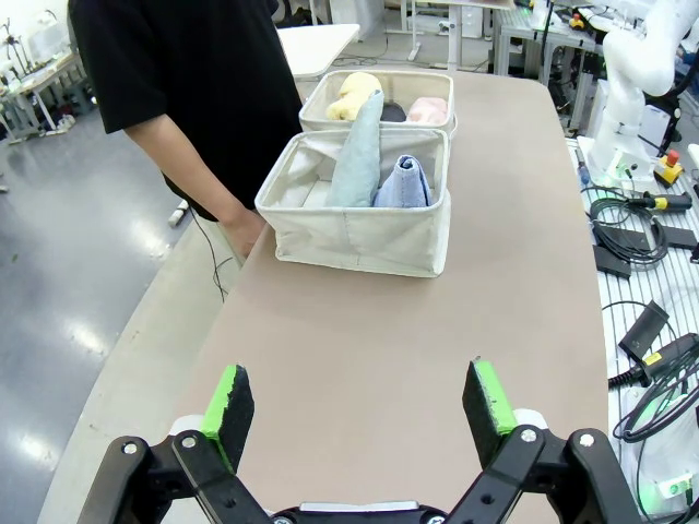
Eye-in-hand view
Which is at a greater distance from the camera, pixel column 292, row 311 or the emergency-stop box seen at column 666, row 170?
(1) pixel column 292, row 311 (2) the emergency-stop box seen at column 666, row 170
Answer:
2
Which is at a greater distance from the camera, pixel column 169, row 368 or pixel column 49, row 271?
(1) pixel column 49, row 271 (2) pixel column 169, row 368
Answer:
1
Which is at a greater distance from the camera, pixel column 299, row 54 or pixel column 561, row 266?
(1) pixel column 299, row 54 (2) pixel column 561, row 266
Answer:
1
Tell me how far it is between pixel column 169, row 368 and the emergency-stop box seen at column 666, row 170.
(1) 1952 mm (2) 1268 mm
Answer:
1
